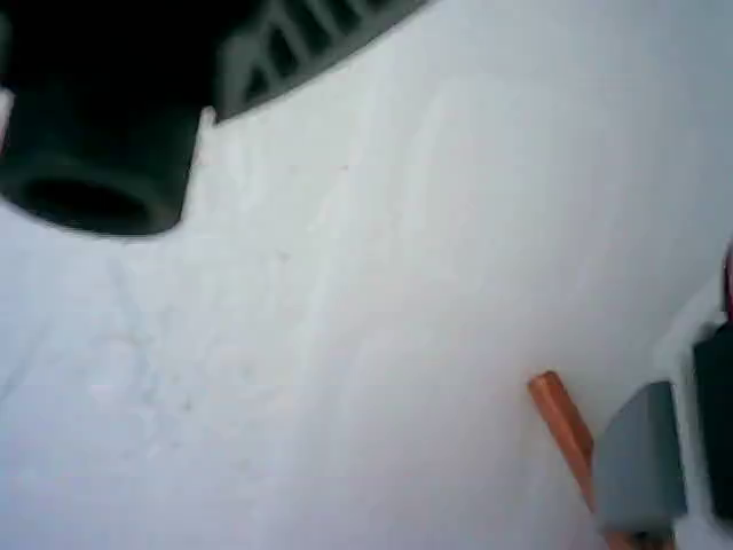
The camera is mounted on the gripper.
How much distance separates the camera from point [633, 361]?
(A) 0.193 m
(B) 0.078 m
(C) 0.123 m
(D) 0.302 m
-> D
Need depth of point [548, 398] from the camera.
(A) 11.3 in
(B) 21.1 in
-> A
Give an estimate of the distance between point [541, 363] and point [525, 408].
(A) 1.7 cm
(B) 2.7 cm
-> B
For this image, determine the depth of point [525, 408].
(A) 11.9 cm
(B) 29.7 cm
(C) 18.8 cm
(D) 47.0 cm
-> B
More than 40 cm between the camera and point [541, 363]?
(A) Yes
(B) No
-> B
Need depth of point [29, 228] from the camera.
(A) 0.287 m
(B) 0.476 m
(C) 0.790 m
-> A
